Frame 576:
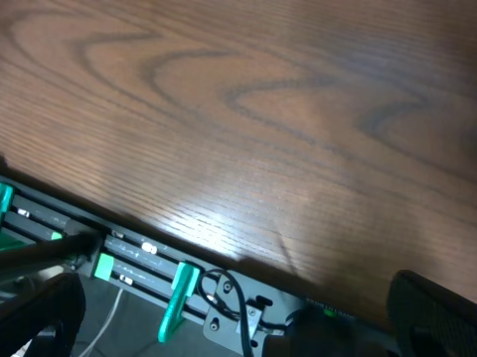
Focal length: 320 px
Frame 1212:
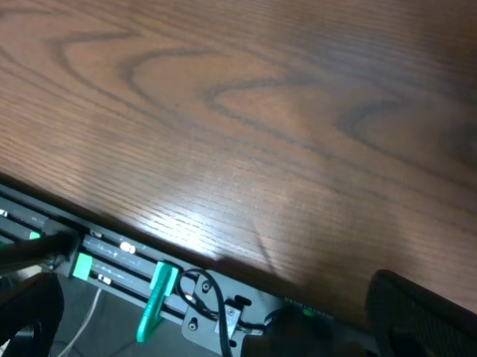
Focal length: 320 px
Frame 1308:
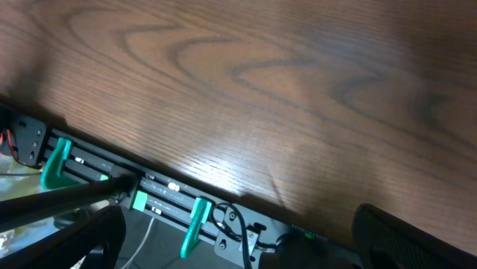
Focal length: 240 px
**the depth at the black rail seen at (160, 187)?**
32.6 cm

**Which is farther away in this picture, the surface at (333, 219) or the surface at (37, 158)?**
the surface at (37, 158)

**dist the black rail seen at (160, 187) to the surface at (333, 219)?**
22.7 cm

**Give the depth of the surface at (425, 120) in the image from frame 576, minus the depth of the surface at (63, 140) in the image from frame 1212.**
-5.2 cm

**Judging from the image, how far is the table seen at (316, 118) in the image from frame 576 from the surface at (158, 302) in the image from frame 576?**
23.9 cm

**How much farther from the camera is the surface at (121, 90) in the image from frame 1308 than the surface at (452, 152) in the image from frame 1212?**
6.6 cm

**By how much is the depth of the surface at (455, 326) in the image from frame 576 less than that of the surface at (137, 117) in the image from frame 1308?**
29.3 cm

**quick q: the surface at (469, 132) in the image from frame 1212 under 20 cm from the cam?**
no

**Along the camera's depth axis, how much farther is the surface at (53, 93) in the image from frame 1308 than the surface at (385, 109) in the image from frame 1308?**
10.2 cm

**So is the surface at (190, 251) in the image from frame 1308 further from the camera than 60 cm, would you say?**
no

